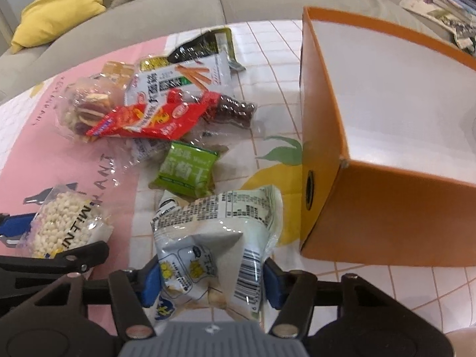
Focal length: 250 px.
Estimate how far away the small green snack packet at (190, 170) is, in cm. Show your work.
True size ≈ 4.2 cm
Opposite edges: (163, 162), (211, 177)
Size in the image = √((211 - 163)² + (177 - 162)²) = 50 px
Depth = focal length · true size / size in the image = 250 · 4.2 / 50 = 21.0 cm
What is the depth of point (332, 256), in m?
0.167
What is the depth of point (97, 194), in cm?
24.8
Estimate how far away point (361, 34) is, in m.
0.183
